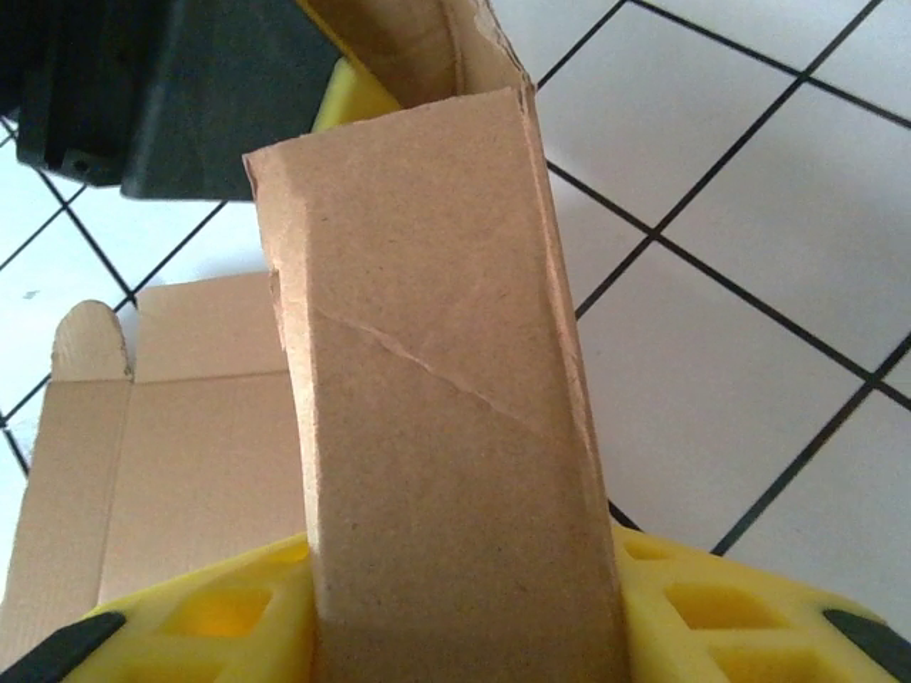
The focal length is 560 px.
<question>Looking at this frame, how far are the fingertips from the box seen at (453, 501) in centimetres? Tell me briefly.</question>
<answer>approx 2.7 cm</answer>
